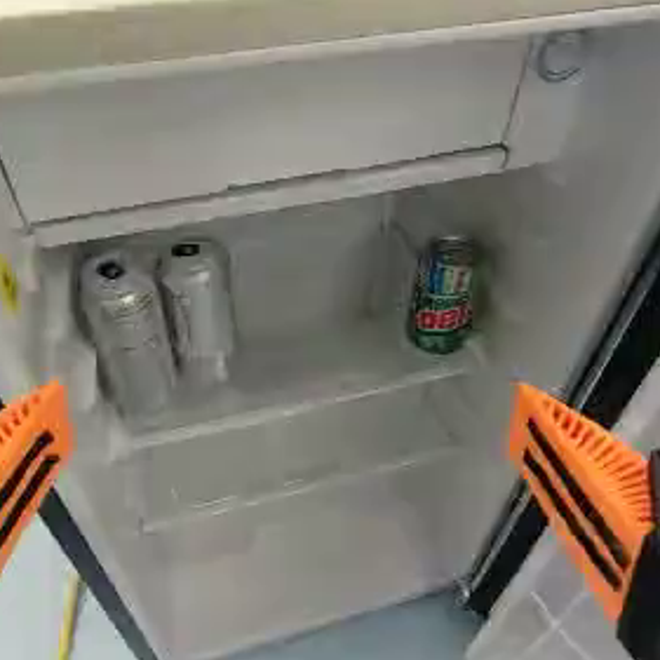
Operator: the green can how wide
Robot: 61 mm
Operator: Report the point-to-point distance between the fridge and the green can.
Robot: 355 mm
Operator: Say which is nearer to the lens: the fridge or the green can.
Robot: the fridge
